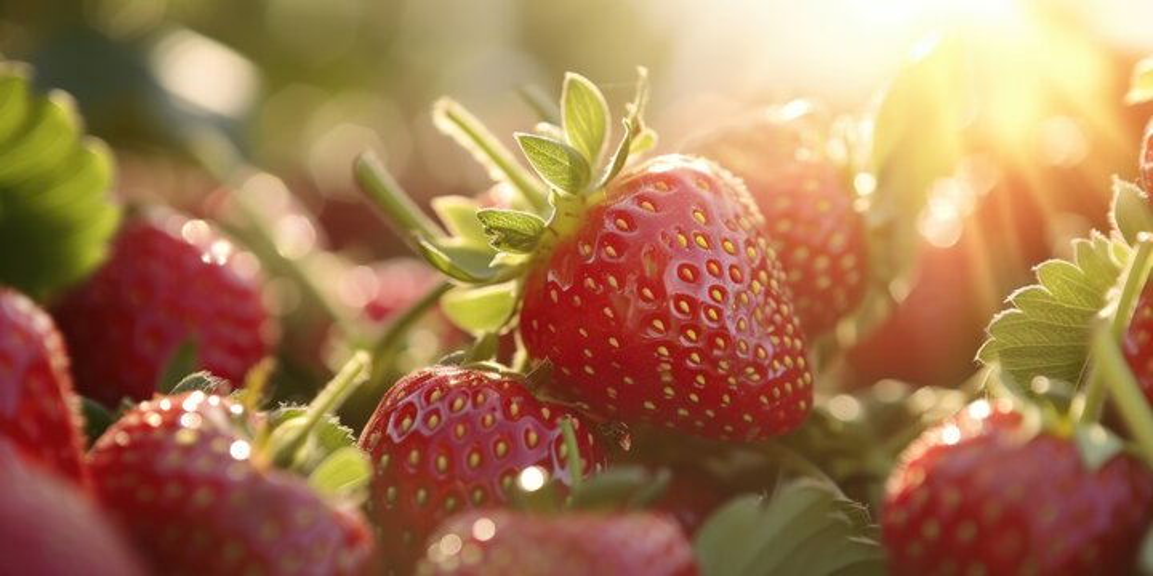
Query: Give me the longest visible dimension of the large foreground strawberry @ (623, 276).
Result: Around 55 millimeters.
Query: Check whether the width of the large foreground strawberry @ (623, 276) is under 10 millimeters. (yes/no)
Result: No.
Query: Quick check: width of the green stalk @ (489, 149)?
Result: Around 3 millimeters.
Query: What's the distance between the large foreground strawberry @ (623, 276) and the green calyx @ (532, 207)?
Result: Around 21 millimeters.
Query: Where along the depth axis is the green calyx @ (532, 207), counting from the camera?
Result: Around 254 millimeters.
